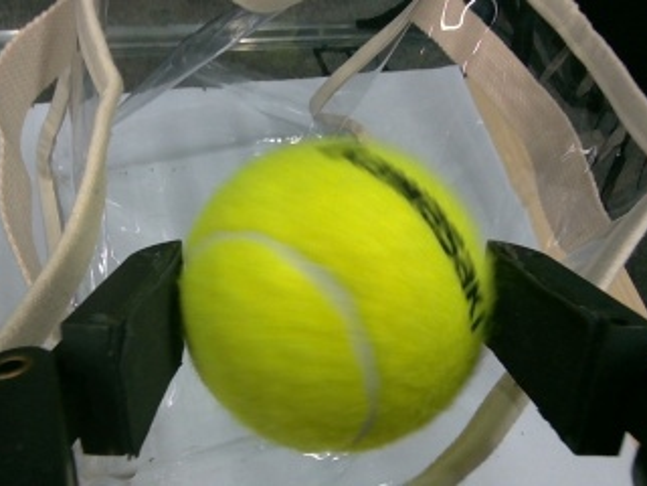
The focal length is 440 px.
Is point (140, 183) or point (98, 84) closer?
point (98, 84)

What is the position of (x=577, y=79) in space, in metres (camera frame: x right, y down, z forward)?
(0.122, -0.078, 0.218)

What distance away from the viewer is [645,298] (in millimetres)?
1202

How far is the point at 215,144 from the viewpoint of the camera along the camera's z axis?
0.334m

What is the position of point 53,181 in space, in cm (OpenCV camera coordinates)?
(-18.4, -4.2, 28.7)

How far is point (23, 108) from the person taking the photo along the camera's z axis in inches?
6.03

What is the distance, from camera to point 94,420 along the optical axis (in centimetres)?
6.5

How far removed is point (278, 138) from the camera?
350mm

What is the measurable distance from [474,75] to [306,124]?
0.459ft

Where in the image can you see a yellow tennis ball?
(336,294)

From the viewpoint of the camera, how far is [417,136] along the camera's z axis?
387mm

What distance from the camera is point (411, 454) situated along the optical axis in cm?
29.1

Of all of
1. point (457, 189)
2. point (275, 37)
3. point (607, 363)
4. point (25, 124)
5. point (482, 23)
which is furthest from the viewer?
point (275, 37)

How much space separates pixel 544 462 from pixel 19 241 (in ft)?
1.125

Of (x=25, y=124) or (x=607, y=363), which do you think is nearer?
(x=607, y=363)

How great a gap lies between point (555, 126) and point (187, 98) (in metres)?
0.257

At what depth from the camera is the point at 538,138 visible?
0.789ft

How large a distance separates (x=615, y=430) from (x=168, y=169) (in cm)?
30.6
